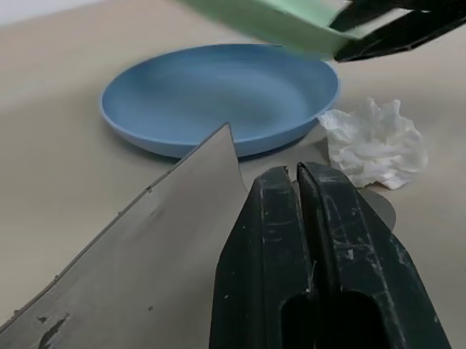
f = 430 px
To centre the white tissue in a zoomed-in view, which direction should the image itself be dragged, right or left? left
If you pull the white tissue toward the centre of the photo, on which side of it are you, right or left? left
